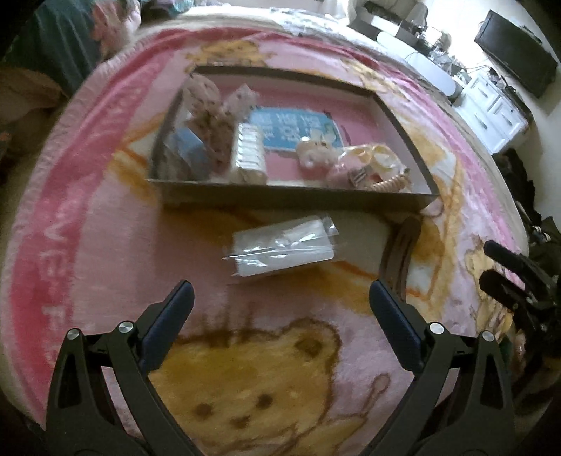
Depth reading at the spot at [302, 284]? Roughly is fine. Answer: 6 in
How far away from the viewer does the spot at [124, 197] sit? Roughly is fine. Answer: 7 in
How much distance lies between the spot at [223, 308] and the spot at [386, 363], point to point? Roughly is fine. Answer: 5 in
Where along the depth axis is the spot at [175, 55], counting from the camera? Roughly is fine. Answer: 13 in
